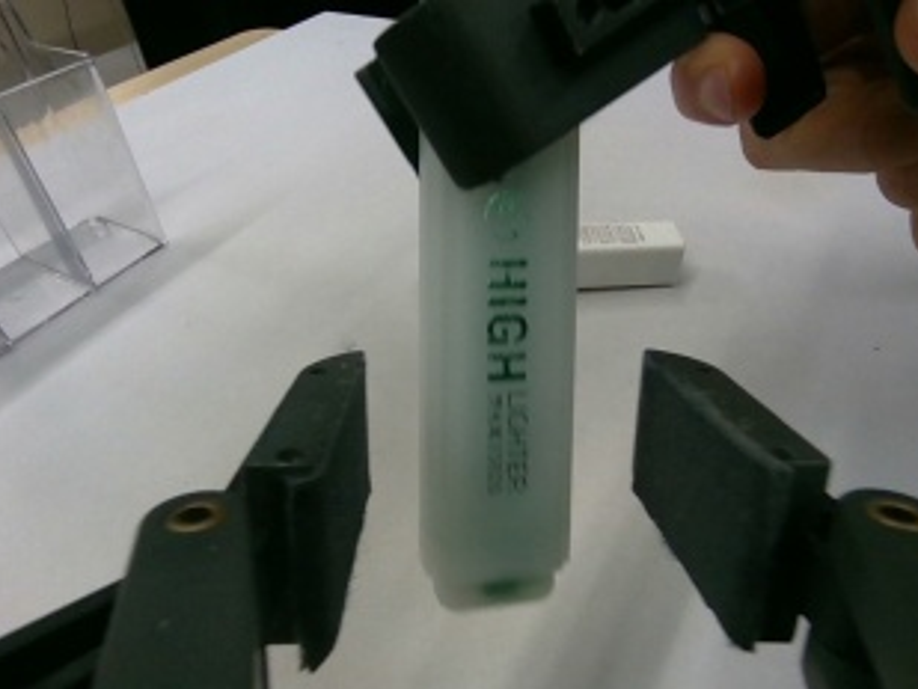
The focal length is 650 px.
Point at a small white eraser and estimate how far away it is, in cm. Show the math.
Position in the image: (628, 250)
Opposite edges: (629, 224), (629, 286)
Apparent size = 286 − 224 = 62 px
Physical size ≈ 2.4 cm
Distance = focal length × physical size / apparent size = 650 × 2.4 / 62 = 25.2 cm
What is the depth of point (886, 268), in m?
0.26
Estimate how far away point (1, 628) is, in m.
0.17
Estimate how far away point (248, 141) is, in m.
0.39
